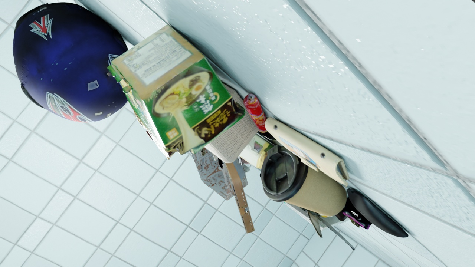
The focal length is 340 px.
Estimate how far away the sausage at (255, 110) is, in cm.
47.2
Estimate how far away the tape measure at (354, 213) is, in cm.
61.5
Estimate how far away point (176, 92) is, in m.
0.345
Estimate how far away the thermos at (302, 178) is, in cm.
55.5
